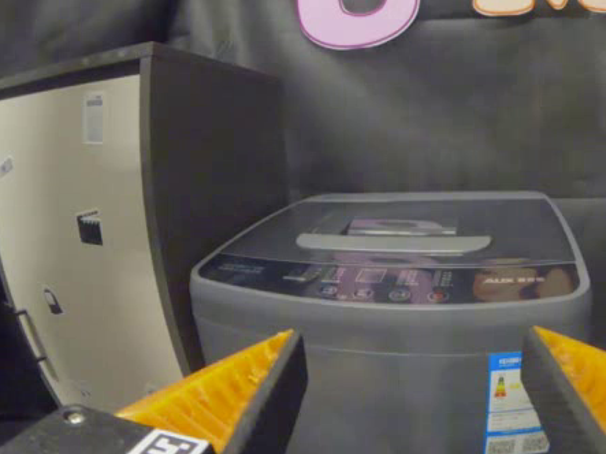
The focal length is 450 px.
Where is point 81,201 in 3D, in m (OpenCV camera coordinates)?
(-0.220, -0.018, 0.404)

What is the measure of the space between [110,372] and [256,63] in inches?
27.55

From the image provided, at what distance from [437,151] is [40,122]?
62.2 centimetres

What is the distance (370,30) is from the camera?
737mm

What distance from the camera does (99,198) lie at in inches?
15.48

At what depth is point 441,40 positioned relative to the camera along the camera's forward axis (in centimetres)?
68.7

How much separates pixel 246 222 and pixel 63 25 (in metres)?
0.561

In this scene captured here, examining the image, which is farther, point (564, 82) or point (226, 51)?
point (226, 51)

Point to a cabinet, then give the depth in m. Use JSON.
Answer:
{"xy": [110, 222], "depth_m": 0.394}

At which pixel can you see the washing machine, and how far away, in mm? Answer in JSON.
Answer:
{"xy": [393, 358], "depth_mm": 301}

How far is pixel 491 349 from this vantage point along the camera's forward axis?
0.277m

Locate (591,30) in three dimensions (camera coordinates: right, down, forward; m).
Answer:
(0.479, -0.377, 0.574)

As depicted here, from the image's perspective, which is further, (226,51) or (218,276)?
(226,51)

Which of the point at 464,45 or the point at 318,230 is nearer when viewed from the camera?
the point at 318,230

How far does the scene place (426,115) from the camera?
0.737 meters

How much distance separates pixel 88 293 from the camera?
1.426ft

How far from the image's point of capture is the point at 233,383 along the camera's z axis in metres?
0.132

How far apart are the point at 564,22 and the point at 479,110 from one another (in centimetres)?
24.0

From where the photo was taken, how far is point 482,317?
0.277m
